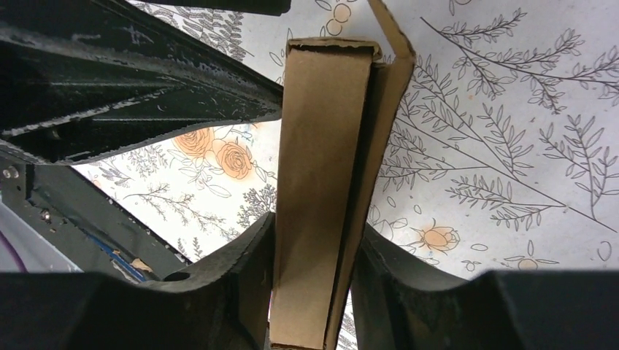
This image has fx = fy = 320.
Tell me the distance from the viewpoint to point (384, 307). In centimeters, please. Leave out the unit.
6.7
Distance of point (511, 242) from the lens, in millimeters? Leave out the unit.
170
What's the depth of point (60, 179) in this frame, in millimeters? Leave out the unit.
318
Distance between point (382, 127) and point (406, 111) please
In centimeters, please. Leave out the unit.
8.1
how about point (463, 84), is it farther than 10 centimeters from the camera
yes
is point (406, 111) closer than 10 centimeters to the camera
no
